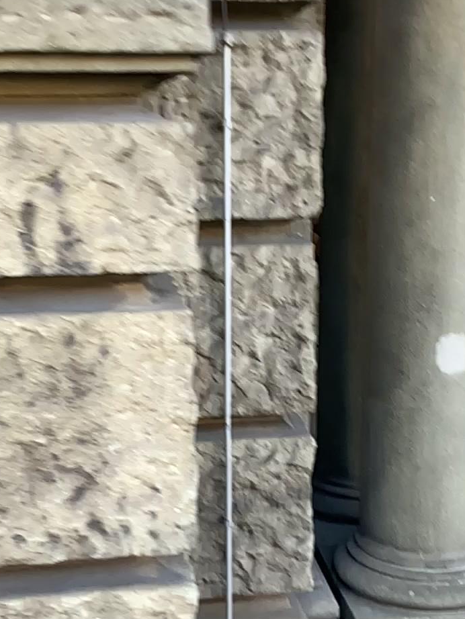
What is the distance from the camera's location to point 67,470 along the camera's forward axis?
1.83m

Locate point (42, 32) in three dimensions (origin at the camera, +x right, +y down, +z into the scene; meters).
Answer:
(-0.29, -0.42, 1.66)

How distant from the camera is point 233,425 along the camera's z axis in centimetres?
273

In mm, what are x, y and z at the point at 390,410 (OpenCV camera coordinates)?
(465, 298, 3127)

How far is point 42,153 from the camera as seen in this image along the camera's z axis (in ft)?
5.65

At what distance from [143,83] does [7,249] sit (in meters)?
0.35

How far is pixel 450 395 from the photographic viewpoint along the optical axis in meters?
3.07

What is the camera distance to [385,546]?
3265 millimetres

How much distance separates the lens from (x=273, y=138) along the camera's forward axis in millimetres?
2628

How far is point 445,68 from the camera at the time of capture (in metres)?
2.91

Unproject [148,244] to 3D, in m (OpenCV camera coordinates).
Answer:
(-0.14, -0.11, 1.77)

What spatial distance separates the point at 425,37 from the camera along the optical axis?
2.89 meters

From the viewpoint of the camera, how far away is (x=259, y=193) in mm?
2639
